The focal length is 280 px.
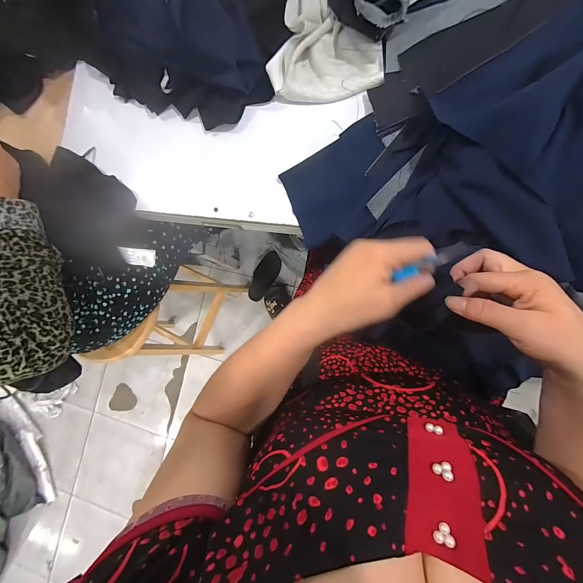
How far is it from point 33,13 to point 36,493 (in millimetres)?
1898

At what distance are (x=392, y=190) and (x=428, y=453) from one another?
0.364 m

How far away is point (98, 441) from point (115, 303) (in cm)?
125.1

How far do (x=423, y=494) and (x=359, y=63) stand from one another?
602 mm

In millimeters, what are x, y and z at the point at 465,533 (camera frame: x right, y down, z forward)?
(103, 143, 167)

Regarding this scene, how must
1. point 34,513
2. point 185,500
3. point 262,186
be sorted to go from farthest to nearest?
1. point 34,513
2. point 262,186
3. point 185,500

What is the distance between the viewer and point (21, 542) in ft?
4.685

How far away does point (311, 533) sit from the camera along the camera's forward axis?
0.165 meters

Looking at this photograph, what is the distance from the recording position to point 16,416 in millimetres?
1396

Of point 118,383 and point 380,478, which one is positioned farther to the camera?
point 118,383

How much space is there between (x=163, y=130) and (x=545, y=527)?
0.702 meters

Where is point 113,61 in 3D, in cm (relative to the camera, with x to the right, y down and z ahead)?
(-30.8, -39.8, 48.9)

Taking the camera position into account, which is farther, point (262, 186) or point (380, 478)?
point (262, 186)

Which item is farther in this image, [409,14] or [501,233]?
[409,14]

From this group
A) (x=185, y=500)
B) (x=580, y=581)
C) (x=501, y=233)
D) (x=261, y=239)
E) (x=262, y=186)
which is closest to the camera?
(x=580, y=581)

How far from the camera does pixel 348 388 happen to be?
0.993 ft

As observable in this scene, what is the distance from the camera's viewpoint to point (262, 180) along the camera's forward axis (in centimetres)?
50.1

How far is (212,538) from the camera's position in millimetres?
169

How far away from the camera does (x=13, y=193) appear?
0.397 m

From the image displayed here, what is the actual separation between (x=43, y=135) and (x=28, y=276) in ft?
1.346

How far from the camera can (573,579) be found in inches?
5.62

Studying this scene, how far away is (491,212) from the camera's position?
1.201ft

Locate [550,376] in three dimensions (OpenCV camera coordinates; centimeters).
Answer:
(22.4, 7.4, 24.5)
